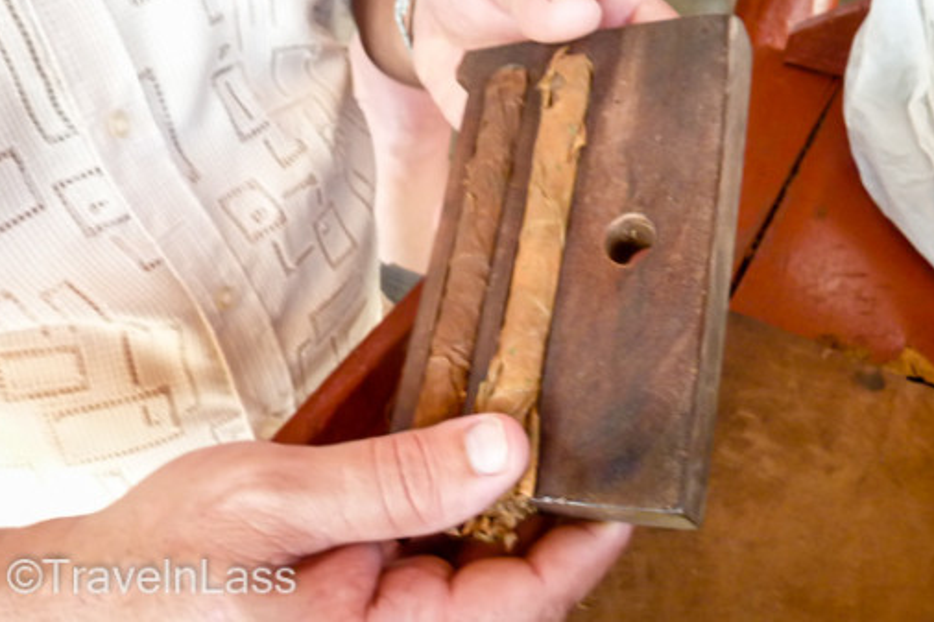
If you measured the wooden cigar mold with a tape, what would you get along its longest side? 134 mm
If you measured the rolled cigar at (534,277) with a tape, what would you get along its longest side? 138 mm
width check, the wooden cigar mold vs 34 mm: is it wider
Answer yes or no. yes
